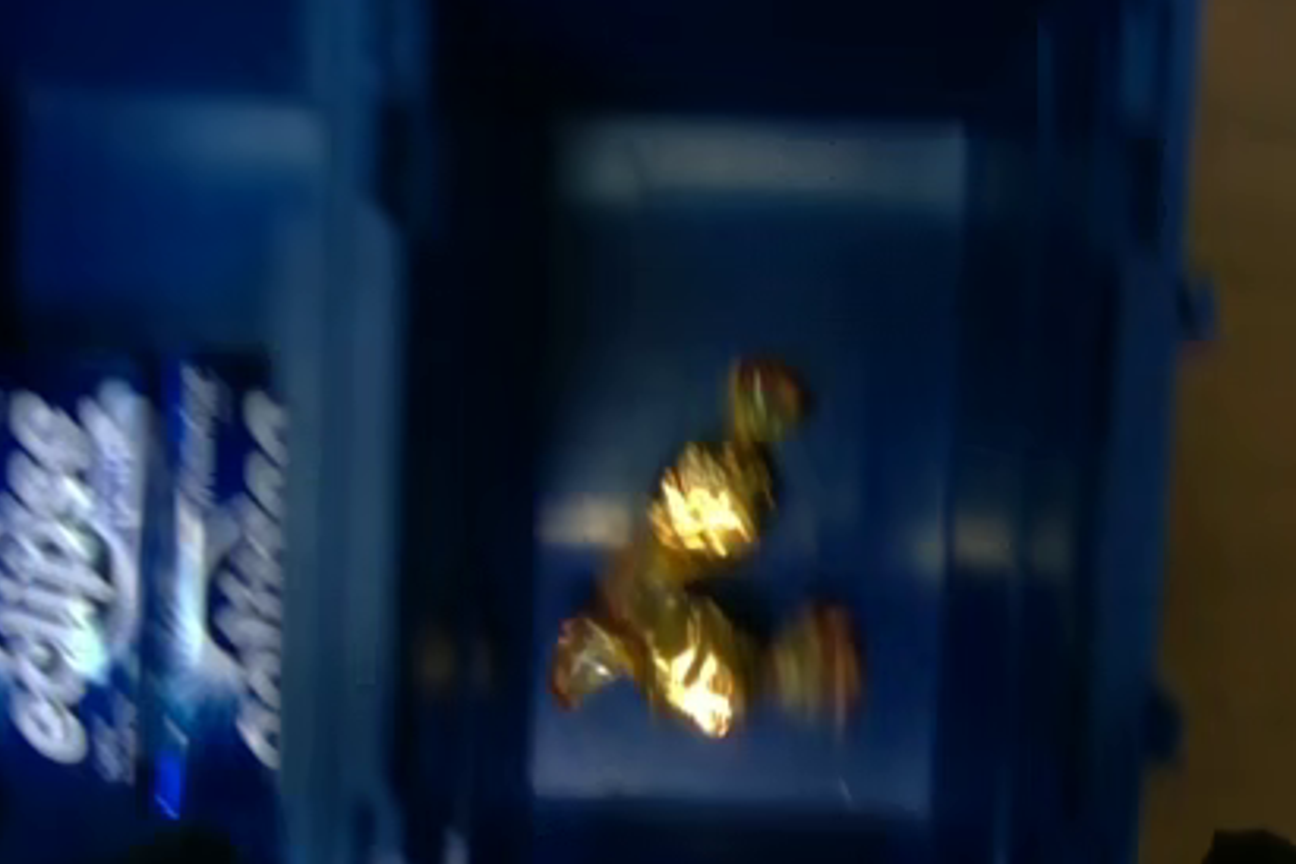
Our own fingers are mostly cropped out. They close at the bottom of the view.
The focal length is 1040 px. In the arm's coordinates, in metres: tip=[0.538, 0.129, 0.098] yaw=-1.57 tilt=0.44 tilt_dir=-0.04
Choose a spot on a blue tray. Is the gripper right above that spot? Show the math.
Blue tray: pixel (506, 175)
Spot straight below the gripper: (725, 659)
Offset right in the image ~ -0.038 m
Offset up in the image ~ 0.082 m
Image right, in the arm's axes = (cos(yaw), sin(yaw)) = (cos(-1.57), sin(-1.57)) = (0.001, -1.000)
Image up, in the arm's axes = (-sin(yaw), cos(yaw)) = (1.000, 0.001)
Move = offset right * image right + offset up * image up = -0.038 * (0.001, -1.000) + 0.082 * (1.000, 0.001) = (0.082, 0.038) m
Target = tip + move = (0.538, 0.129) + (0.082, 0.038) = (0.620, 0.167) m
Distance to move = sqrt(0.082**2 + 0.038**2) = 0.090 m
Lined up (within 0.02 m)? 0.090 >= 0.02, so no
